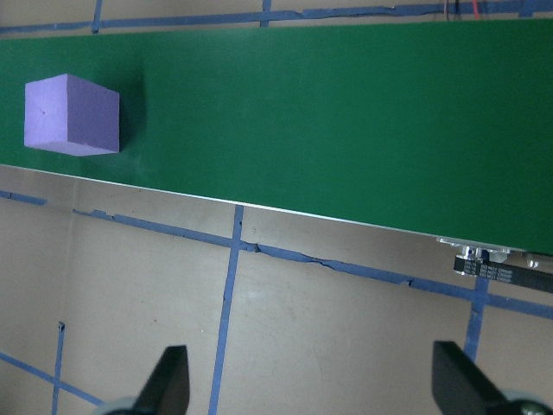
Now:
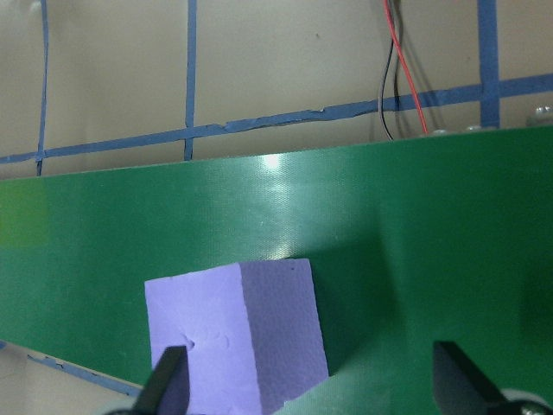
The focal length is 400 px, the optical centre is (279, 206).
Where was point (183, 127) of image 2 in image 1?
[260, 10]
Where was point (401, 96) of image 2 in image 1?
[460, 3]
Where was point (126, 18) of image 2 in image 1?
out of view
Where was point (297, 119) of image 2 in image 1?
[370, 13]
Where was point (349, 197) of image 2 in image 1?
[433, 59]
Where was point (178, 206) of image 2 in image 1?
[282, 62]
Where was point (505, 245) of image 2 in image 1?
[538, 94]
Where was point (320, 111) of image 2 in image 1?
[392, 7]
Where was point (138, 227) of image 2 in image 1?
[240, 79]
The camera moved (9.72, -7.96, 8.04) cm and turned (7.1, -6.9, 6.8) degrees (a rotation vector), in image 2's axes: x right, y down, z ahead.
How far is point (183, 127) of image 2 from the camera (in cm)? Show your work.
Same point in image 1: (260, 10)
Lens distortion: small
Corrected for the turn = (260, 10) rotated by (-7.1, 6.9, -6.8) degrees = (289, 69)
Parallax in x = 289 - 183 = 106 px
Pixels from centre = 289 - 279 = 10 px
Depth = (focal length × move right - pixels from centre × move ahead) / parallax = (400 × 9.72 - 10 × 8.04) / 106 = (3888 - 80.4) / 106 = 3807.6 / 106 = 35.9 cm
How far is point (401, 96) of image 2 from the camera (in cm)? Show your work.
Same point in image 1: (460, 3)
Lens distortion: small
Corrected for the turn = (460, 3) rotated by (-7.1, 6.9, -6.8) degrees = (486, 30)
Parallax in x = 486 - 401 = 85 px
Pixels from centre = 486 - 279 = 207 px
Depth = (focal length × move right - pixels from centre × move ahead) / parallax = (400 × 9.72 - 207 × 8.04) / 85 = (3888 - 1664.28) / 85 = 2223.72 / 85 = 26.2 cm
